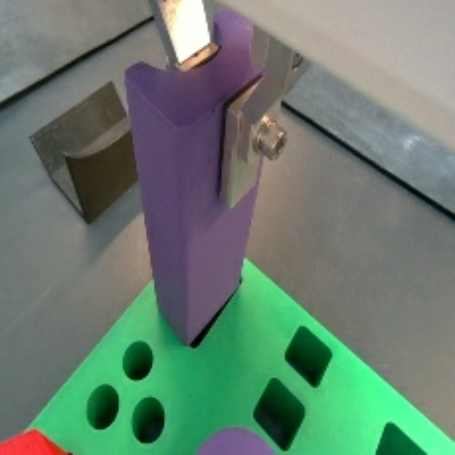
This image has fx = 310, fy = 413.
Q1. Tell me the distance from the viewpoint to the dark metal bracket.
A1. Estimated at 39.1 cm.

